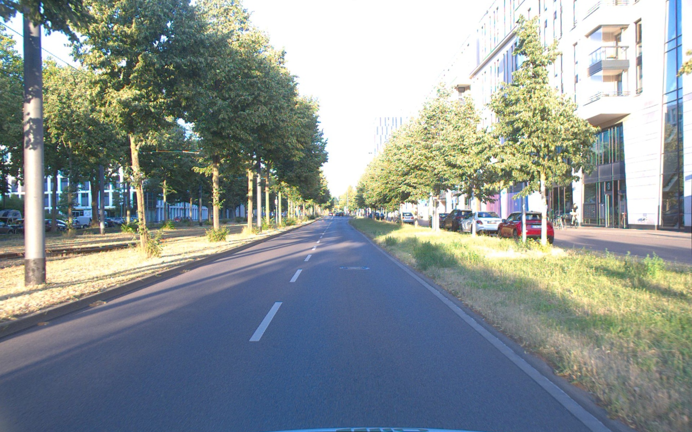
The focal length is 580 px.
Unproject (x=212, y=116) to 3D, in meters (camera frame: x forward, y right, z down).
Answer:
(25.16, -6.01, -3.96)

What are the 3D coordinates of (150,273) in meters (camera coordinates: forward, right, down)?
(13.19, -4.55, 1.32)

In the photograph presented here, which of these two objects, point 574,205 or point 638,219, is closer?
point 638,219

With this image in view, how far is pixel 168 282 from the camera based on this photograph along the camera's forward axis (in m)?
13.3

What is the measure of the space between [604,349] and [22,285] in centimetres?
1069

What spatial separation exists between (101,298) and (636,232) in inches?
1222

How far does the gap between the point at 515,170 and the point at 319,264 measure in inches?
253

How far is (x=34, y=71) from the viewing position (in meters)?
10.3

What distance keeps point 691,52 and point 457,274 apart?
263 inches

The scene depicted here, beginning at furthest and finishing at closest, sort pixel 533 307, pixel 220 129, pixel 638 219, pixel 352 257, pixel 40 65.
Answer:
pixel 638 219 > pixel 220 129 > pixel 352 257 > pixel 40 65 > pixel 533 307

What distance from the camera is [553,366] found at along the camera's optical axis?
5.79 meters

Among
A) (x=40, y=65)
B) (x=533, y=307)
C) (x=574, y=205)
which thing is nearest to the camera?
(x=533, y=307)

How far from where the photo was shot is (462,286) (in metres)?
11.2

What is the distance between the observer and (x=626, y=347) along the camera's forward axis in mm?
5830

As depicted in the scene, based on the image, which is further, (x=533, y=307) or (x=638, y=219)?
(x=638, y=219)

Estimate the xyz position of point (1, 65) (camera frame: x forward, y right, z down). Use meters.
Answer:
(7.83, -4.71, -1.89)

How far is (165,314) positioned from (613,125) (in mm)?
39608

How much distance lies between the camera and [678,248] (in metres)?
21.2

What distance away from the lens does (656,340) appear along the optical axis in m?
6.06

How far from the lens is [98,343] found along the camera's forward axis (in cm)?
691

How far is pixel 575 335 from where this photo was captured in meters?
6.62

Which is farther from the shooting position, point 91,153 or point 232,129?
point 91,153

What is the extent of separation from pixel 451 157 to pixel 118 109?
1517 cm
